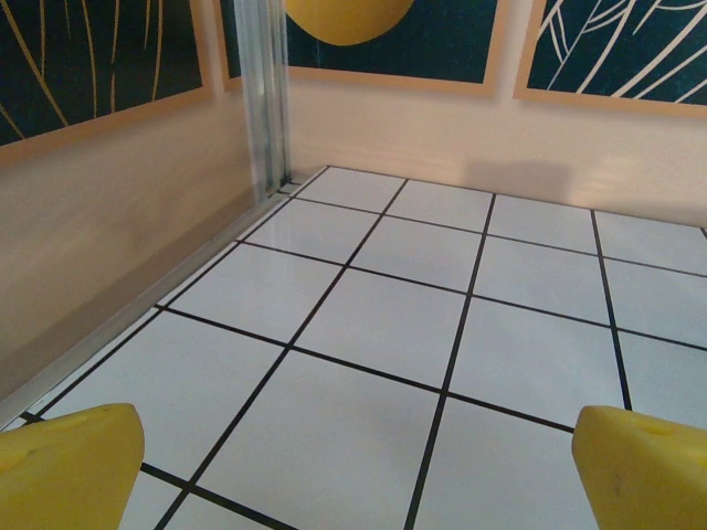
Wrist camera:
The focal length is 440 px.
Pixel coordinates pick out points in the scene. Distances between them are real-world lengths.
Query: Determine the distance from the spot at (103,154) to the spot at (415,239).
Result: 26.3 cm
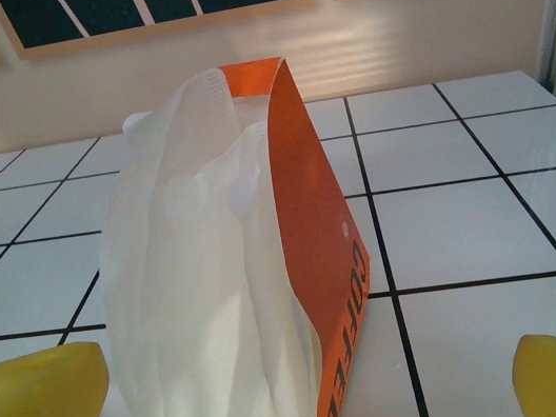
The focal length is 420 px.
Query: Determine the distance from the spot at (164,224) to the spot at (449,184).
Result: 22.8 cm
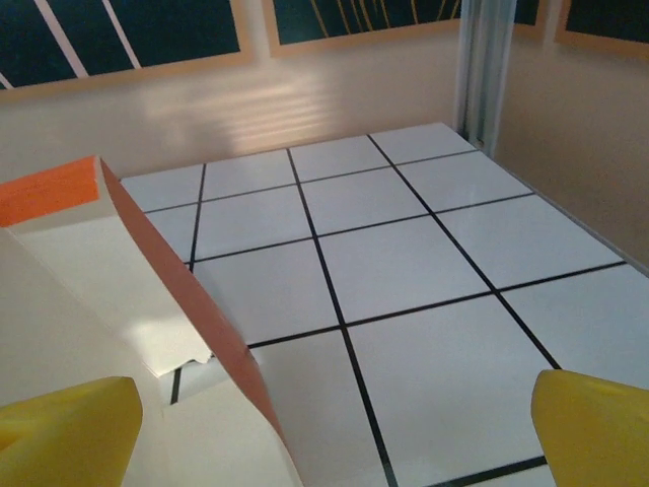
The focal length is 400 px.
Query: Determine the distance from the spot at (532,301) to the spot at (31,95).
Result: 49.8 cm
